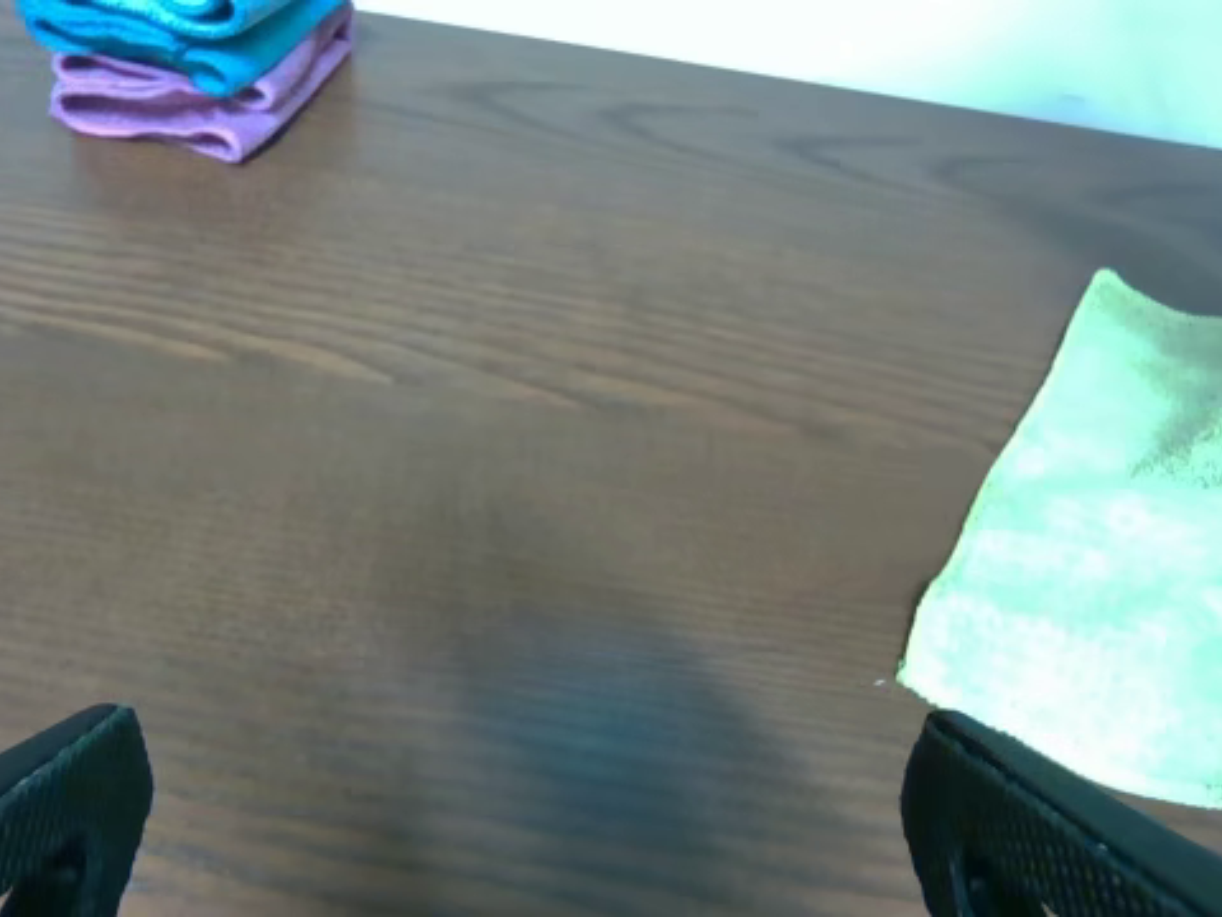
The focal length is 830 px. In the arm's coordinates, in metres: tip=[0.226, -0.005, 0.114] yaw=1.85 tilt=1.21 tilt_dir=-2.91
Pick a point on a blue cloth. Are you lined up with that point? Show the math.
Blue cloth: pixel (250, 54)
Where the gripper would land if lowered straight down: below the picture
Offset right in the picture ≈ -0.119 m
Offset up in the picture ≈ 0.359 m
Picture right, in the arm's axes = (cos(yaw), sin(yaw)) = (cos(1.85), sin(1.85)) = (-0.276, 0.961)
Picture up, in the arm's axes = (-sin(yaw), cos(yaw)) = (-0.961, -0.276)
Move = offset right · picture right + offset up · picture up = -0.119 · (-0.276, 0.961) + 0.359 · (-0.961, -0.276) = (-0.312, -0.213) m
Goal = tip + move = (0.226, -0.005) + (-0.312, -0.213) = (-0.086, -0.218) m
Distance to move = √((-0.312)² + (-0.213)²) = 0.378 m
Lined up (within 0.02 m)? 0.378 ≥ 0.02, so no
